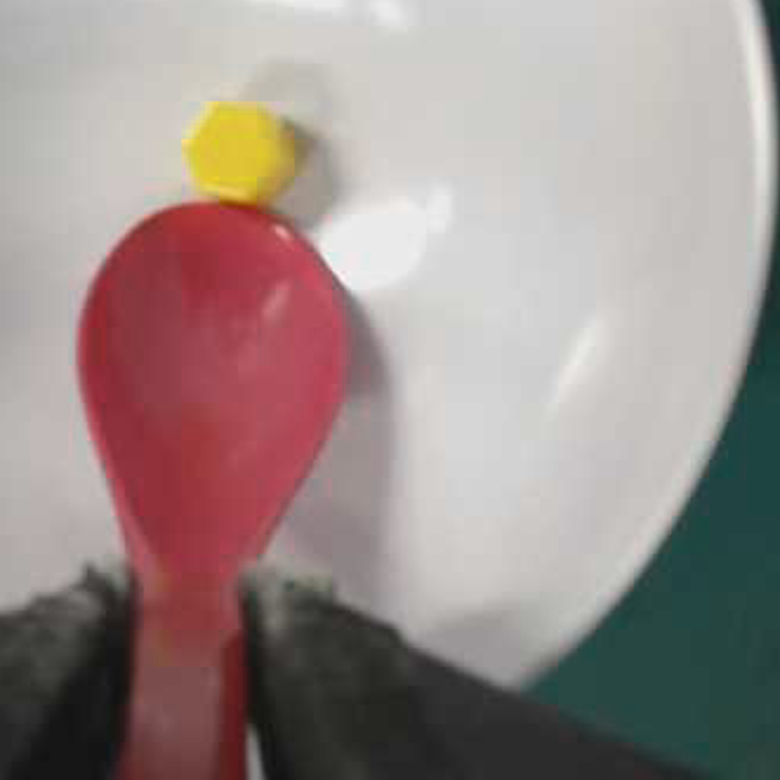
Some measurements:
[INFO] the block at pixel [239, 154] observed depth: 22.6 centimetres
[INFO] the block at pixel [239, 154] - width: 1.8 centimetres
